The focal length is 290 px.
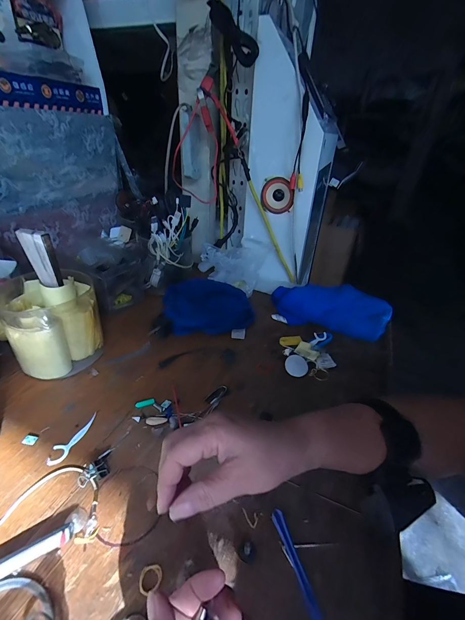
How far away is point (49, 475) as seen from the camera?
315 millimetres

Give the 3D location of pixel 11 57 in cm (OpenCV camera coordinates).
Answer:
(-40.1, -45.8, 52.5)

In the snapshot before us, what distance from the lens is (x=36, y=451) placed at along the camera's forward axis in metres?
0.336

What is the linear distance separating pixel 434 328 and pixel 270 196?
1.664 m

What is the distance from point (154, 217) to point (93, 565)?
0.515 meters

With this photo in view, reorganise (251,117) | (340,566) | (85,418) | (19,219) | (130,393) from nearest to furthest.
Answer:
(340,566) → (85,418) → (130,393) → (19,219) → (251,117)

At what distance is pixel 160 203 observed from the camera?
57.8cm

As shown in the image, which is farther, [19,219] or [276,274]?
[276,274]

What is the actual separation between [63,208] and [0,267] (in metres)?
0.247

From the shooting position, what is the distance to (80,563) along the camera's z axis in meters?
0.255

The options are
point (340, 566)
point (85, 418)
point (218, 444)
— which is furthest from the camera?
point (85, 418)

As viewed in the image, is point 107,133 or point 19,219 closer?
point 19,219

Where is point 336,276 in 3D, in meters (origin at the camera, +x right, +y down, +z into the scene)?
(0.680, -0.219, 1.882)

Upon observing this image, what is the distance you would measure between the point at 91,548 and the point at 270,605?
0.537 ft

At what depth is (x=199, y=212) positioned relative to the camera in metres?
0.742

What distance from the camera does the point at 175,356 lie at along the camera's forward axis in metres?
0.480

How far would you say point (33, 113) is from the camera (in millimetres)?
531

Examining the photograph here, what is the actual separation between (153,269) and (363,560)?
22.03 inches

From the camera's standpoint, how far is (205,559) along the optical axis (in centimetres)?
26.0

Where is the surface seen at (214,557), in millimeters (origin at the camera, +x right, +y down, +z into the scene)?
(-17, 224, 262)

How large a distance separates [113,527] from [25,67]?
0.758 m

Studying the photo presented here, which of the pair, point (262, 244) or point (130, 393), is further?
point (262, 244)

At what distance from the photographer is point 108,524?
0.920 feet
